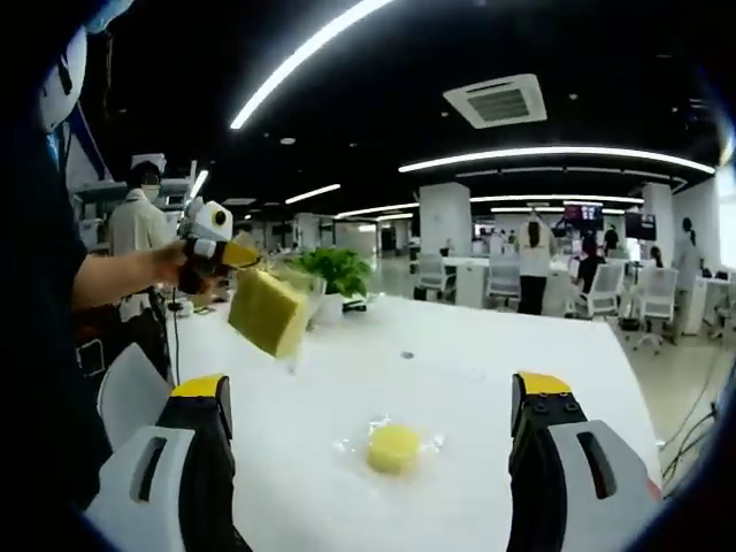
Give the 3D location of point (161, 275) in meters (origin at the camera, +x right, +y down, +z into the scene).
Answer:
(-0.316, 0.005, 0.269)

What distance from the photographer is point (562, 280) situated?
2.234 metres

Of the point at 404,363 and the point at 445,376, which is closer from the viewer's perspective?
the point at 445,376

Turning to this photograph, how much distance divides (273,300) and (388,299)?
45.93 inches

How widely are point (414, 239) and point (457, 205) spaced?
132.5 cm

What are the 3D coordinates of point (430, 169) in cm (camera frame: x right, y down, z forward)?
(132.8, -225.1, 490.1)

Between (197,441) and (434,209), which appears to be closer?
(197,441)

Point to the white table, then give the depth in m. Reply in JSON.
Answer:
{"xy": [495, 357], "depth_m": 0.599}

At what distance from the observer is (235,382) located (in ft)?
1.666

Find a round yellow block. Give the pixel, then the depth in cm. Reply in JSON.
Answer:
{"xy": [393, 446], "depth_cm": 28.7}

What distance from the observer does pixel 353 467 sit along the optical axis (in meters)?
0.283

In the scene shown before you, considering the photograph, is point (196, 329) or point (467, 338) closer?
point (467, 338)

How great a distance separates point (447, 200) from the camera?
5.385 metres

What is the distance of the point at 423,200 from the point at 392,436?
576.9cm

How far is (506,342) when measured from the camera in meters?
0.685

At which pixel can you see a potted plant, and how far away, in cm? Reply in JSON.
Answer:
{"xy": [335, 271], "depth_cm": 92.7}

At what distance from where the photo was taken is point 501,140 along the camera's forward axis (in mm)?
3014

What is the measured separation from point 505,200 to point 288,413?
637.9 cm

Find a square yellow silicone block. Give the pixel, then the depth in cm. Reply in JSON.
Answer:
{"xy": [268, 311], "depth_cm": 22.5}

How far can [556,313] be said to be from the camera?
230.5cm

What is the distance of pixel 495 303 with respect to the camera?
307.1 centimetres
